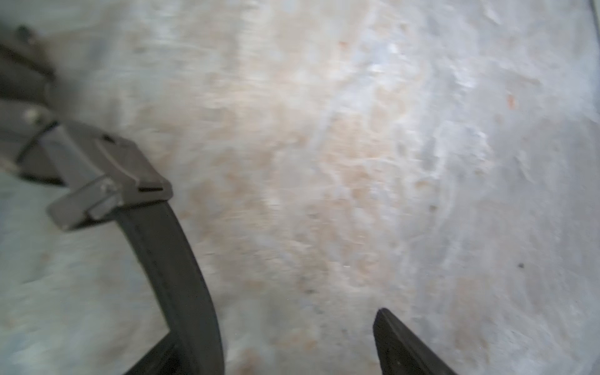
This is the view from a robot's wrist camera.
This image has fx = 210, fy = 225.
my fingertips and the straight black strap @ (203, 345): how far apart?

roughly 4.2 cm

